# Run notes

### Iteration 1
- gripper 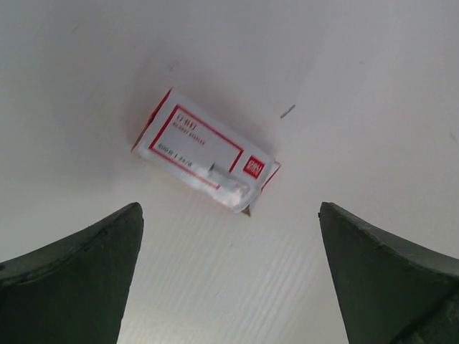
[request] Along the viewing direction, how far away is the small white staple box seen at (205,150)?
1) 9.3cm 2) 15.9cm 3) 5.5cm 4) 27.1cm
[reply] 2

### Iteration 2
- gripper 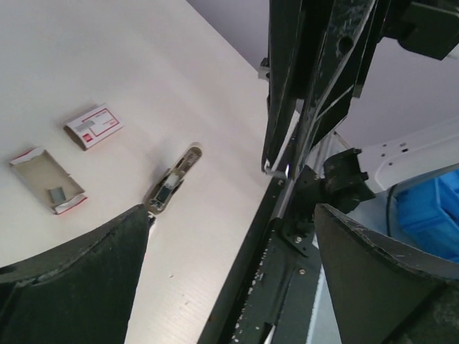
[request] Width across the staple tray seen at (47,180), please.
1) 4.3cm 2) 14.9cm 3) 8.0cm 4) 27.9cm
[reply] 1
